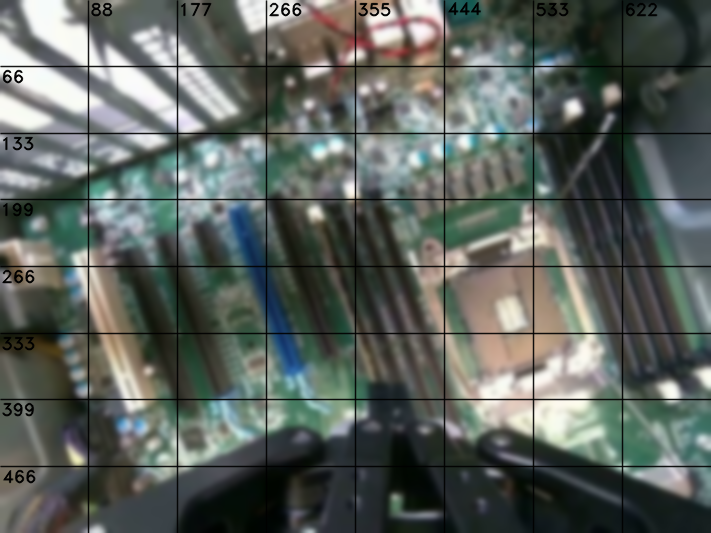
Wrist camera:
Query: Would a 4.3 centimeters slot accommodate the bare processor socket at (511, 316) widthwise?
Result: No.
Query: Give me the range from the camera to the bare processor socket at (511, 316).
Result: 22.9 centimeters.
